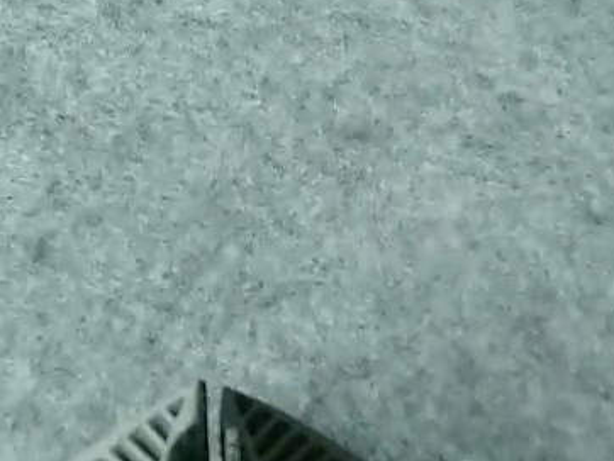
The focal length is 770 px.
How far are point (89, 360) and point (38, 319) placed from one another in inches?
0.48

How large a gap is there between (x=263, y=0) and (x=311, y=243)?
0.055 m

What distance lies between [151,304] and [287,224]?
0.031 m

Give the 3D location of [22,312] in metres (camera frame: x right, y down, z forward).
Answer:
(-0.053, 0.015, 0.140)

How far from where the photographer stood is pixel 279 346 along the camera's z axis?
0.479ft

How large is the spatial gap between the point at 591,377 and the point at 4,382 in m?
0.112

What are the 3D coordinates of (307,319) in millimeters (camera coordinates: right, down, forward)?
(0, 17, 149)

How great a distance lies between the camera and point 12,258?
14.2 cm

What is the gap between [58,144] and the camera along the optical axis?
151 millimetres

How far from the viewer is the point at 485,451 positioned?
0.146 m

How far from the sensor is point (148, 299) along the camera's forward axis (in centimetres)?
14.5

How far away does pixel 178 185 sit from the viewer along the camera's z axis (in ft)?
0.501

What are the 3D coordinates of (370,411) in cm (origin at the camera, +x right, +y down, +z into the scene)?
(1.2, 3.4, 14.5)

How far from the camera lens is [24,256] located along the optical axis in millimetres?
143

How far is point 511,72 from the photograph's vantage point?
0.173 m

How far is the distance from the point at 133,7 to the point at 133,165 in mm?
36

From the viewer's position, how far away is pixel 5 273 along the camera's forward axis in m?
0.141

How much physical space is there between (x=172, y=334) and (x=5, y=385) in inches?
1.22
